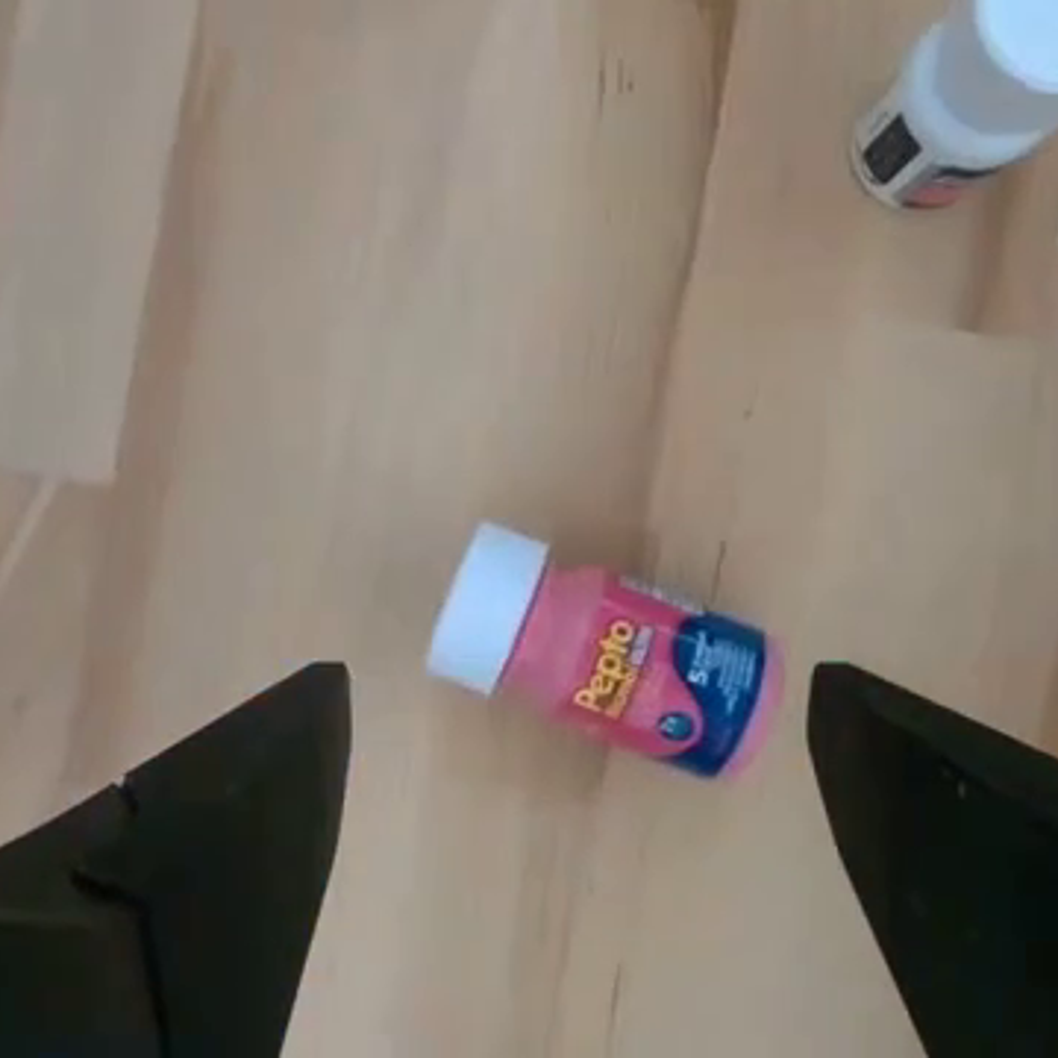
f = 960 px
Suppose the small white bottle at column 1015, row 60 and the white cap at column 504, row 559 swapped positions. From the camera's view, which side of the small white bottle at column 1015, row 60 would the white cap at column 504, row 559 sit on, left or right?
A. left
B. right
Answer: B
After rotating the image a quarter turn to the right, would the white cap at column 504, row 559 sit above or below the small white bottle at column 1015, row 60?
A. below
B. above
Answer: B
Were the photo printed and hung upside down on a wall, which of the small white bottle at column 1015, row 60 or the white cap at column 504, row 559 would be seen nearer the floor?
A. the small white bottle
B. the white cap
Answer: A
